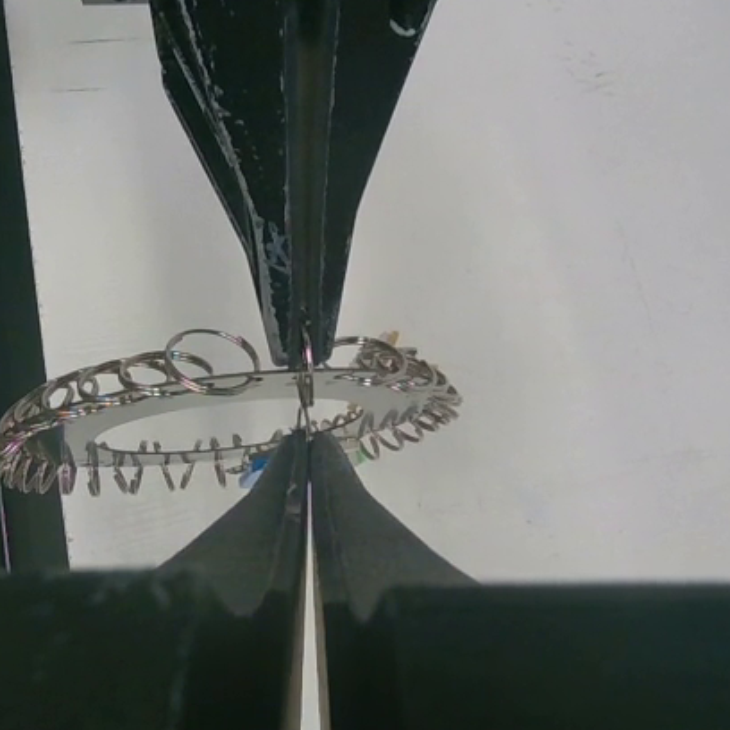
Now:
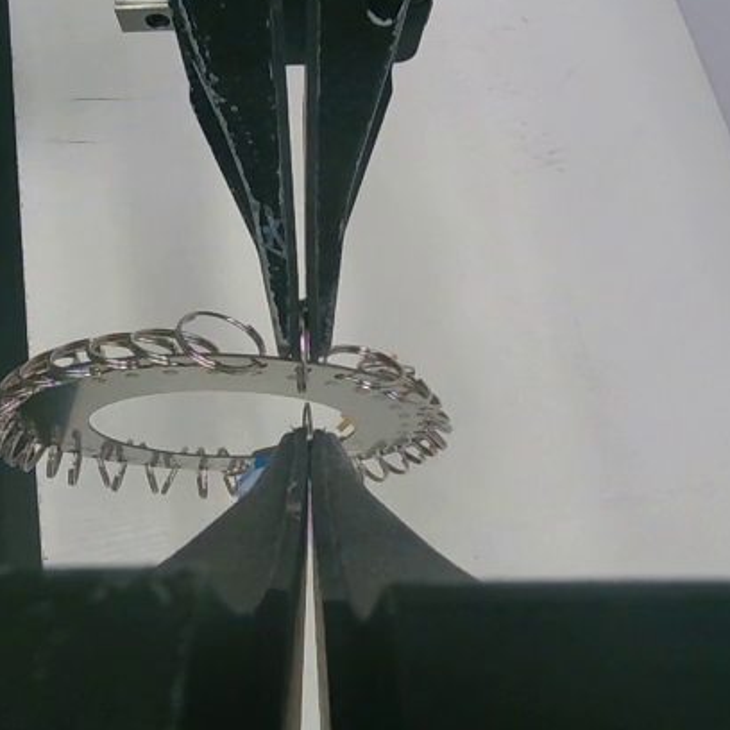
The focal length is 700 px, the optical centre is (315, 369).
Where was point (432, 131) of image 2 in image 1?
[465, 59]
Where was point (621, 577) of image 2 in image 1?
[683, 537]
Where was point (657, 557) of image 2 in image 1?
[722, 515]
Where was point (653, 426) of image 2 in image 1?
[716, 374]
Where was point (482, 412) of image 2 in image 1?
[528, 366]
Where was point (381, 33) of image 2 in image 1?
moved
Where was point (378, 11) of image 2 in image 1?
moved
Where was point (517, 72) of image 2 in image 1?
out of view
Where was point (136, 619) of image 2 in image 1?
on the gripper
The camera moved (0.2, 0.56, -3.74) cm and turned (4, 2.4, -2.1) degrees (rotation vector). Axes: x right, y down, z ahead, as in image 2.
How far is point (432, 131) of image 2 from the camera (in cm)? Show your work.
In image 1: (465, 59)
Lens distortion: small
Corrected for the turn = (465, 59) rotated by (-4, -2.4, 2.1) degrees = (441, 123)
Disparity in x = 441 − 432 = 9 px, too small to triangulate
Depth by eye ≈ 63.4 cm
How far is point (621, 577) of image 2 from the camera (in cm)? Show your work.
In image 1: (683, 537)
Lens distortion: small
Corrected for the turn = (683, 537) rotated by (-4, -2.4, 2.1) degrees = (646, 599)
Disparity in x = 646 − 621 = 25 px
Pixels from centre = 646 − 315 = 331 px
Depth = (focal length × move right − pixels from centre × move ahead) / disparity = (700 × 0.2 − 331 × (-3.74)) / 25 = (140 − (-1237.94)) / 25 = 1377.94 / 25 = 55.1 cm
